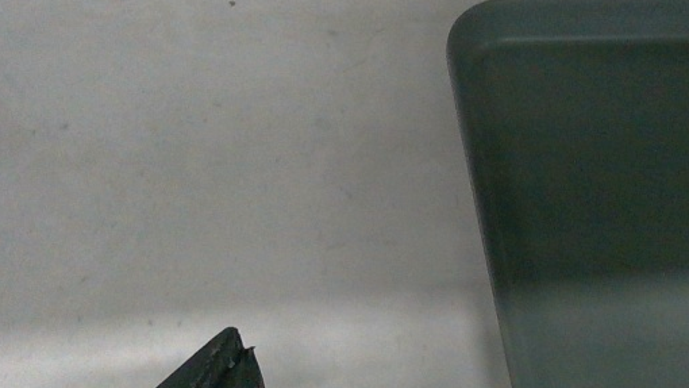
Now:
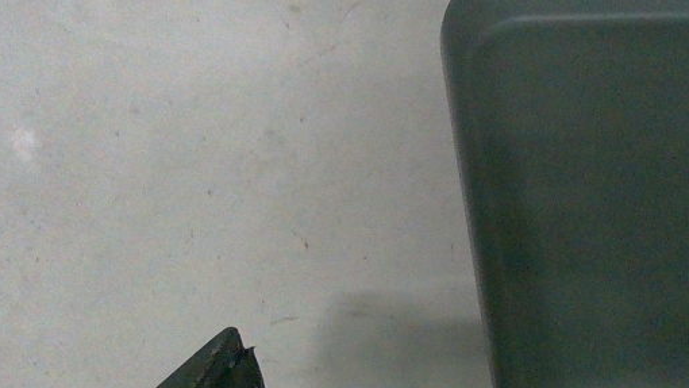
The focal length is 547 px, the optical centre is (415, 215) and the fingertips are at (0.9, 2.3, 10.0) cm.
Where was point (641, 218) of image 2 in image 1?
[609, 195]
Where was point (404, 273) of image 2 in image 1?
[423, 220]
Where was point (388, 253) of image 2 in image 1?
[410, 205]
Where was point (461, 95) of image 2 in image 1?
[464, 95]
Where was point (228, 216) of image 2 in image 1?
[289, 179]
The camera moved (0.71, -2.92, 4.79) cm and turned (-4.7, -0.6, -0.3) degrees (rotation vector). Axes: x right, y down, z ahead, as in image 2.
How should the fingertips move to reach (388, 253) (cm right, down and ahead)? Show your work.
Match in image 1: (410, 205)
Lens distortion: small
With the camera's turn undone = (410, 205) rotated by (4.7, 0.6, 0.3) degrees = (416, 160)
Shift in y = 160 - 253 = -93 px
Pixels from centre = 160 - 215 = -55 px
Depth = (focal length × move down - pixels from centre × move ahead) / shift = (547 × (-2.92) - (-55) × 4.79) / (-93) = (-1597.24 - (-263.45)) / (-93) = -1333.79 / (-93) = 14.3 cm
Right of the camera = (x - centre x) × depth / focal length = (388 - 415) × 14.3 / 547 = -0.7 cm
Down from the camera = (y - centre y) × depth / focal length = (253 - 215) × 14.3 / 547 = 1.0 cm
Offset = (right, down, depth) - fingertips = (-0.7, 1.0, 14.3) - (0.9, 2.3, 10.0) = (-1.6, -1.3, 4.3) cm
Is that point where the fingertips would close? no
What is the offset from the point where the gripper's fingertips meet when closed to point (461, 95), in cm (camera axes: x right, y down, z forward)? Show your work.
Match in image 1: (464, 95)
Lens distortion: small
With the camera's turn undone = (464, 95) rotated by (4.7, 0.6, 0.3) degrees = (472, 47)
Shift in y = 47 - 95 = -48 px
Pixels from centre = 47 - 215 = -168 px
Depth = (focal length × move down - pixels from centre × move ahead) / shift = (547 × (-2.92) - (-168) × 4.79) / (-48) = (-1597.24 - (-804.72)) / (-48) = -792.52 / (-48) = 16.5 cm
Right of the camera = (x - centre x) × depth / focal length = (461 - 415) × 16.5 / 547 = 1.4 cm
Down from the camera = (y - centre y) × depth / focal length = (95 - 215) × 16.5 / 547 = -3.6 cm
Offset = (right, down, depth) - fingertips = (1.4, -3.6, 16.5) - (0.9, 2.3, 10.0) = (0.5, -5.9, 6.5) cm
Is that point where the fingertips would close? no
